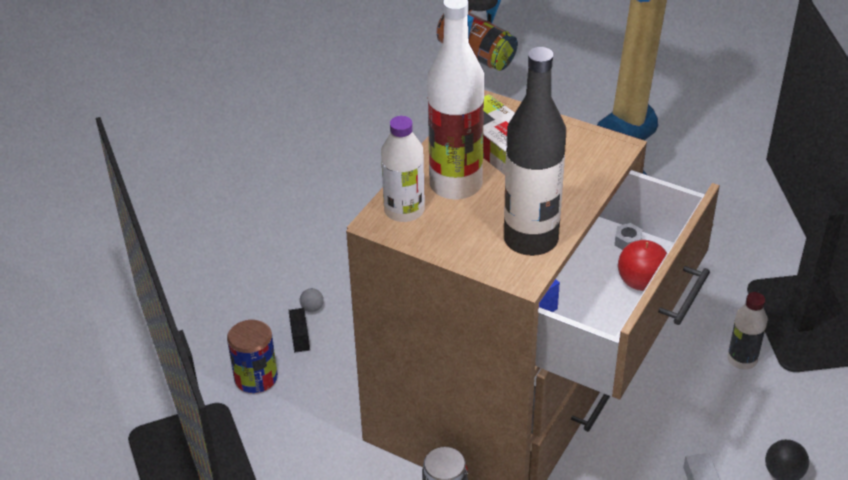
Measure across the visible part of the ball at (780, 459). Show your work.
True size ~ 6.4 cm
Opposite edges: (765, 459), (808, 459)
Size in the image = 808 - 765 = 43 px
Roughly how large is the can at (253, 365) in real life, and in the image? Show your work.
True size ~ 12.4 cm
Opposite edges: (246, 320), (258, 392)
Size in the image = sqrt((258 - 246)**2 + (392 - 320)**2) = 73 px
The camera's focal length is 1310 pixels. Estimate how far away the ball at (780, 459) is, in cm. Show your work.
Distance from the camera = focal length * true size / size in the image = 1310 * 6.4 / 43 = 195.0 cm
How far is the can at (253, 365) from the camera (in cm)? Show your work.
Distance from the camera = focal length * true size / size in the image = 1310 * 12.4 / 73 = 222.5 cm
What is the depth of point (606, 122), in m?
2.416
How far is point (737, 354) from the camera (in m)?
2.195
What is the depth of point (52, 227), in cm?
250.5
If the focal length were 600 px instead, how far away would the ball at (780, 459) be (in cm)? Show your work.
Distance from the camera = focal length * true size / size in the image = 600 * 6.4 / 43 = 89.3 cm
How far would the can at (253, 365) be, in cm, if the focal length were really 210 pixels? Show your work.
Distance from the camera = focal length * true size / size in the image = 210 * 12.4 / 73 = 35.7 cm
